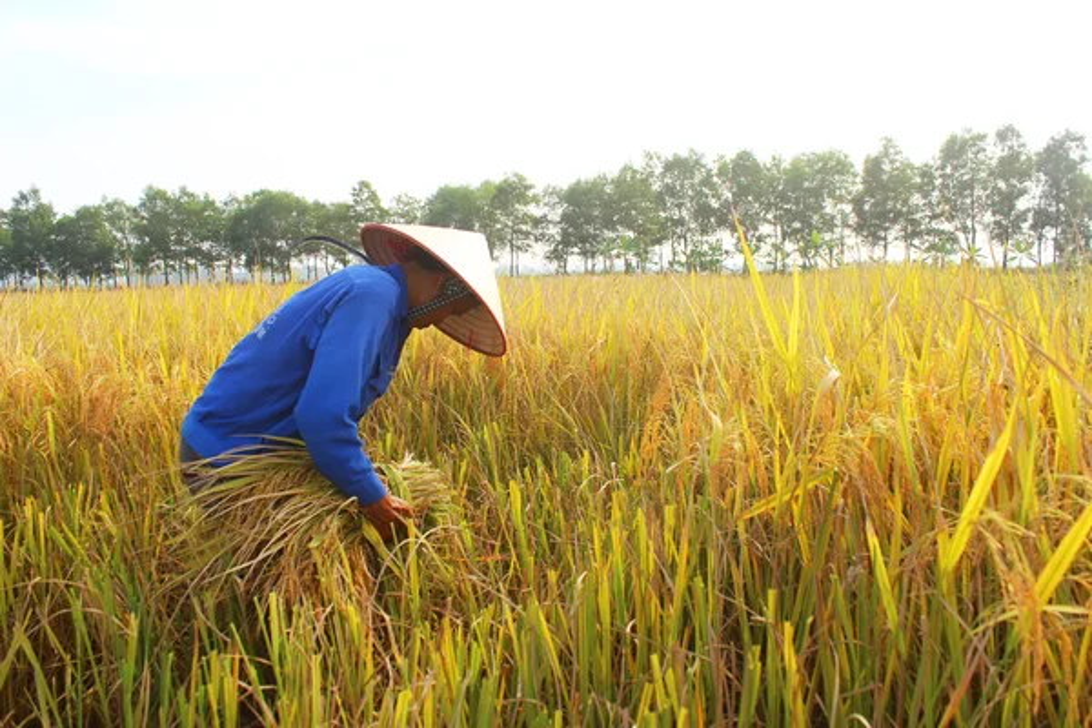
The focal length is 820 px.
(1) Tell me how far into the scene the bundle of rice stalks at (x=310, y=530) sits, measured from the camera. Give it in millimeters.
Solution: Somewhere near 1719 mm.
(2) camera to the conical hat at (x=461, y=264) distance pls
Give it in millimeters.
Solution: About 1846 mm.
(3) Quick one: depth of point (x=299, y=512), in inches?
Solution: About 67.9 in from the camera.
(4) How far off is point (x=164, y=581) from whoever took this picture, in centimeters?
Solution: 181.8 cm, roughly.
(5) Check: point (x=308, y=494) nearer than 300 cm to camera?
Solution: yes
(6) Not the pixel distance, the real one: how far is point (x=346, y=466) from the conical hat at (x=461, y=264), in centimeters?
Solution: Somewhere around 51.6 cm.
